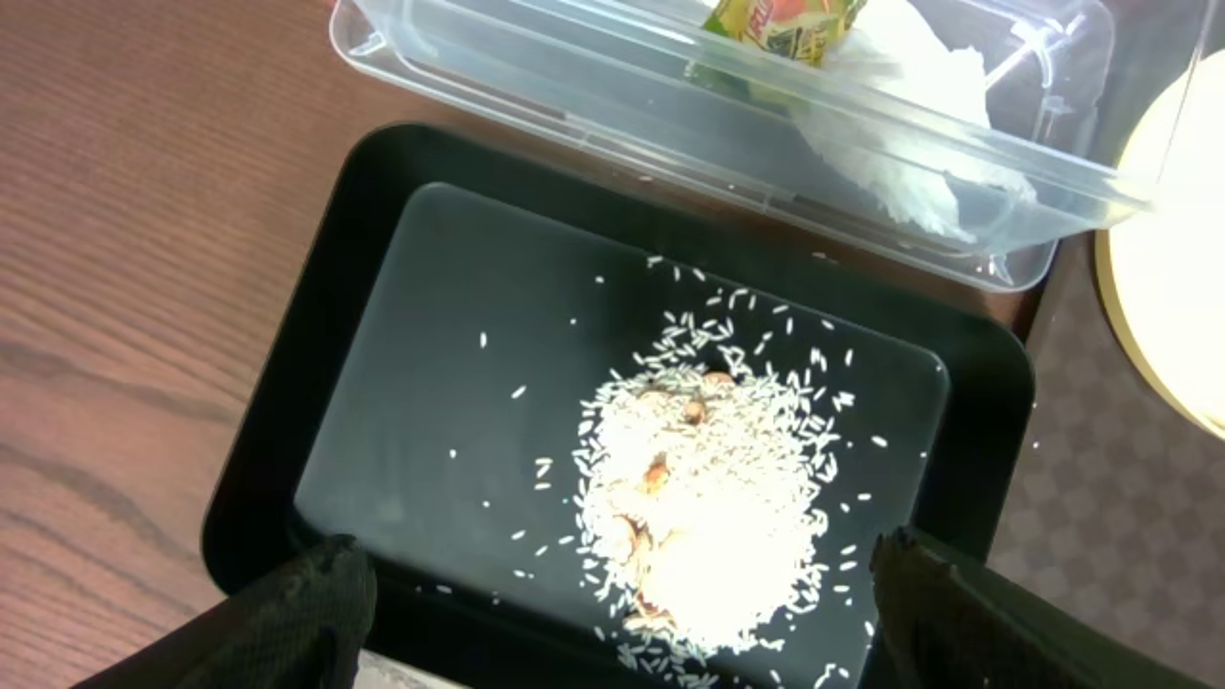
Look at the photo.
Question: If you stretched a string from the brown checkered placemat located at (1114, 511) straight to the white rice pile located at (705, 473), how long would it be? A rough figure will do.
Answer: Approximately 7 inches.

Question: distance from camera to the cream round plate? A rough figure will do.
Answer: Approximately 10 inches.

